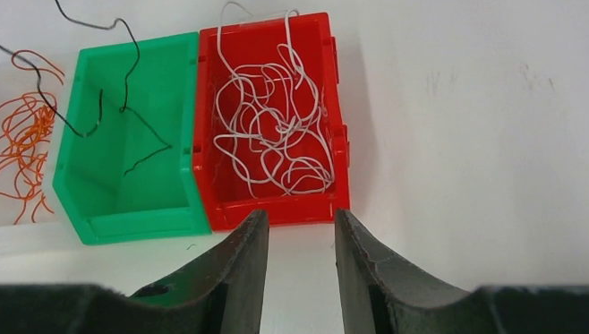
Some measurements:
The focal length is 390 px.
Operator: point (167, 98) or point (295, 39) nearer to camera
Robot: Point (295, 39).
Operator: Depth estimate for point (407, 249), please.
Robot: About 33.1 cm.
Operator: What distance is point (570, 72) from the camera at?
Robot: About 36.9 cm.
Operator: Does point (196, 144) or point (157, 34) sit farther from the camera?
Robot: Point (157, 34).
